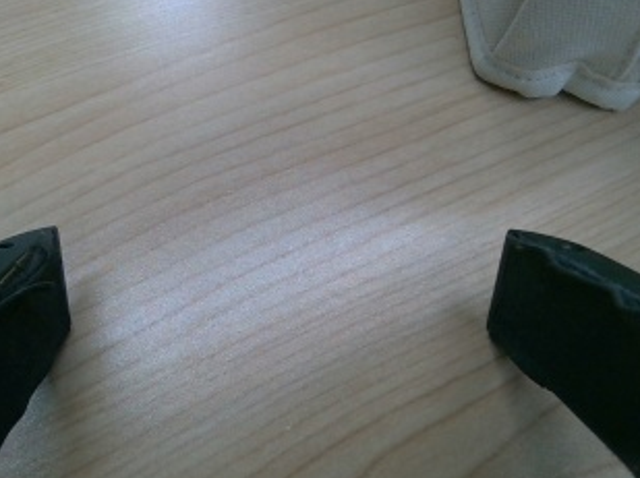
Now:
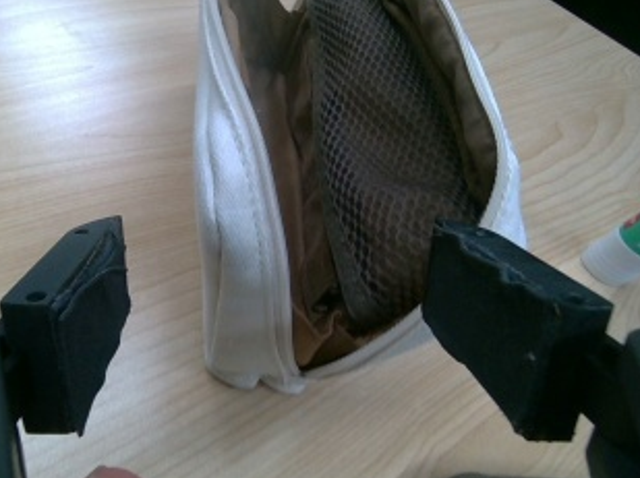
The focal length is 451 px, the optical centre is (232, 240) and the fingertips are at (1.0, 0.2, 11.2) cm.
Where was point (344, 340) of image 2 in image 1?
out of view
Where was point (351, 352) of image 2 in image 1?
out of view
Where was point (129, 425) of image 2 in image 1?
[375, 135]
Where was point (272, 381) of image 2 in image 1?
[594, 79]
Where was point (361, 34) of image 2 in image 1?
out of view
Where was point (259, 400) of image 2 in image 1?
[562, 118]
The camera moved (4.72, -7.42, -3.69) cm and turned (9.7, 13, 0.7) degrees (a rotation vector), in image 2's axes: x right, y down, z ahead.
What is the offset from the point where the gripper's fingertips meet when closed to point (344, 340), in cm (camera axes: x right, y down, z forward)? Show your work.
Match in image 1: out of view, so can't triangulate
Depth by eye ≈ 14.6 cm
Right of the camera = (x - centre x) * depth / focal length = (344 - 232) * 14.6 / 451 = 3.6 cm
Down from the camera = (y - centre y) * depth / focal length = (340 - 240) * 14.6 / 451 = 3.2 cm
Offset = (right, down, depth) - fingertips = (3.6, 3.2, 14.6) - (1.0, 0.2, 11.2) = (2.6, 3.0, 3.4) cm
Is that point where the fingertips would close? no
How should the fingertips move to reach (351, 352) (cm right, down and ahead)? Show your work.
Match in image 1: out of view, so can't triangulate
Depth by eye ≈ 14.4 cm
Right of the camera = (x - centre x) * depth / focal length = (351 - 232) * 14.4 / 451 = 3.8 cm
Down from the camera = (y - centre y) * depth / focal length = (352 - 240) * 14.4 / 451 = 3.6 cm
Offset = (right, down, depth) - fingertips = (3.8, 3.6, 14.4) - (1.0, 0.2, 11.2) = (2.8, 3.4, 3.2) cm
Is that point where the fingertips would close? no
